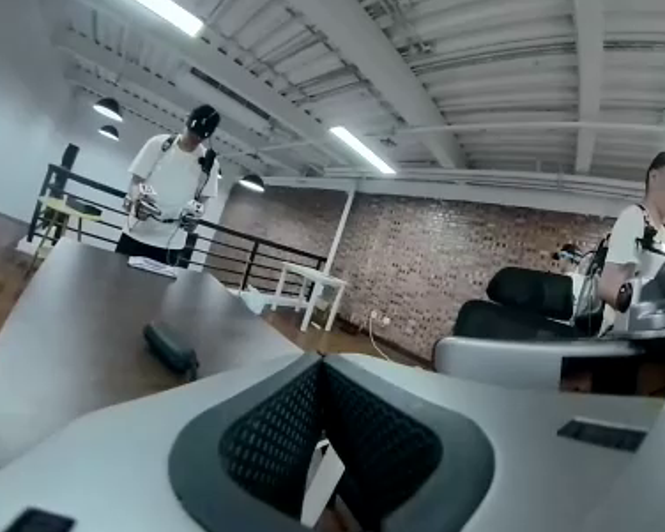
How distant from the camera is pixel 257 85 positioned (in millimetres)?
2926

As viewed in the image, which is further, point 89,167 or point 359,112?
point 89,167

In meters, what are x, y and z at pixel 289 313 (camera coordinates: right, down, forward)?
(-0.664, 0.748, 4.147)

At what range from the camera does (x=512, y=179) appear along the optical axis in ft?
9.59

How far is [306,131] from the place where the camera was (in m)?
3.70

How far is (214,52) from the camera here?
239.5cm

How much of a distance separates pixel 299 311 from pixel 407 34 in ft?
13.24

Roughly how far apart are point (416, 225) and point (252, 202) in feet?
15.15

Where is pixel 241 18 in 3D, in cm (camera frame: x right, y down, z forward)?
(-91.1, -241.5, 184.9)

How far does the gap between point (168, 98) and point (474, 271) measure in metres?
5.64

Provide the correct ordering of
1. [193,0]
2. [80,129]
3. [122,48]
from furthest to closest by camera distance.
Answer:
[80,129], [122,48], [193,0]

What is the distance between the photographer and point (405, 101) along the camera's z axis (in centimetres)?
219.8

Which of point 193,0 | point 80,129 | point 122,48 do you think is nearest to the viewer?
point 193,0

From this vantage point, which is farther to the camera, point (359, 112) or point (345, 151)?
point (345, 151)

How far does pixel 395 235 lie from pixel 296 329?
2149 millimetres

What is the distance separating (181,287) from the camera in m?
1.06

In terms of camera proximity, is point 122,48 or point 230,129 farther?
point 230,129

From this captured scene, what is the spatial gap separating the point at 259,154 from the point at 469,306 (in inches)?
211.64

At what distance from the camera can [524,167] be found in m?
3.17

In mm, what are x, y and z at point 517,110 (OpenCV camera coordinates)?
(1964, -1528, 2156)

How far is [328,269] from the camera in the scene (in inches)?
194.63

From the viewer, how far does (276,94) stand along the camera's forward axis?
3.16 meters

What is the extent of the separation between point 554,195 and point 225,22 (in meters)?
4.43
